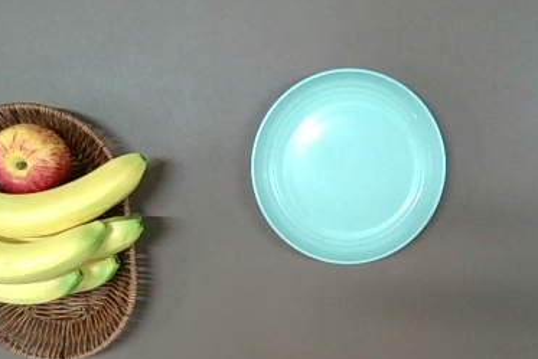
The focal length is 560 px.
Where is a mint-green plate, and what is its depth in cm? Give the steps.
Pixel: (349, 146)
Opposite edges: (348, 69), (348, 263)
Span in pixels = 263 - 69 = 194 px
Real span ~ 19.7 cm
Depth = focal length * real span / span in pixels = 560 * 19.7 / 194 = 56.9 cm
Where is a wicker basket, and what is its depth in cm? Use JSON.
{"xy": [71, 329], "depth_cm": 63.3}
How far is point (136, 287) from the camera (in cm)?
59.8
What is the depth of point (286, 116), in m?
0.579
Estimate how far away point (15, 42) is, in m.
0.581
